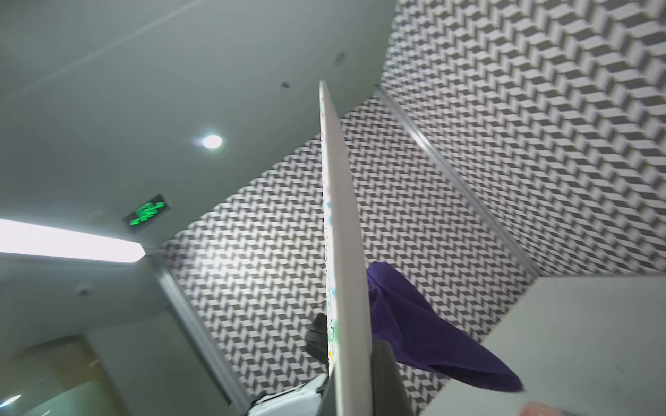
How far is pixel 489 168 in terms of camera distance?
2.314ft

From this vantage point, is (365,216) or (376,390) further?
(365,216)

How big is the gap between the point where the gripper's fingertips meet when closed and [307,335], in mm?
314

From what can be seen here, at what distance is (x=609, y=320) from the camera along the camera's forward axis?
1.643 ft

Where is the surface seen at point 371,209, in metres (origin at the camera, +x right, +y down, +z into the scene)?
(0.096, -0.019, 0.846)

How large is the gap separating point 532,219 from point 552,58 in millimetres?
416

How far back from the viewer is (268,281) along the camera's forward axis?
2.524 feet

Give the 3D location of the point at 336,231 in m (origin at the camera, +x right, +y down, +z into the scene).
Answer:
(-0.003, 0.005, 0.070)

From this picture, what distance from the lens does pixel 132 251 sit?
62.0 cm

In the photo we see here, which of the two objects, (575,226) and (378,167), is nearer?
(575,226)

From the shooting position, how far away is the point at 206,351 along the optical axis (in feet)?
2.310

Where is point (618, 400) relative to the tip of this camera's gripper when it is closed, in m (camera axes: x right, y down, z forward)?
(0.450, 0.236, 0.287)

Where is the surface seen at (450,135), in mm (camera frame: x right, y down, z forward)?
(342, -244, 760)

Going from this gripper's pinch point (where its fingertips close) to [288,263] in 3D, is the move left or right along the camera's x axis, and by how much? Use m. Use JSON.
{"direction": "left", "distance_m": 0.192}

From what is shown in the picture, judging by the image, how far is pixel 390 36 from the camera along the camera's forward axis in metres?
0.725

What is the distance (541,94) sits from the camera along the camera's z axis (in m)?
0.482

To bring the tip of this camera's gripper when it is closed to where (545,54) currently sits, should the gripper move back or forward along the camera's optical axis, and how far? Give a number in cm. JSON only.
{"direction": "forward", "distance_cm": 34.4}

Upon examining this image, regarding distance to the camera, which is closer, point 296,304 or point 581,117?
point 581,117

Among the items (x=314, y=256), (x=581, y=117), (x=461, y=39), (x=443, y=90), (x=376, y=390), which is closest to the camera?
(x=376, y=390)

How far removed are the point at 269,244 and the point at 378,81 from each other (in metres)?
0.681

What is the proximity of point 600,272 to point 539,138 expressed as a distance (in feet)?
1.228

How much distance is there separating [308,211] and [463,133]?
1.807ft

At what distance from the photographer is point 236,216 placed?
811mm

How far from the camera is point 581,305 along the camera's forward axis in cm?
57.9

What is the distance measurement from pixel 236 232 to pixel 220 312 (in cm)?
24.2

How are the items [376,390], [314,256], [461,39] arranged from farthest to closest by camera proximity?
1. [314,256]
2. [461,39]
3. [376,390]

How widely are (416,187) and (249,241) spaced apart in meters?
0.625
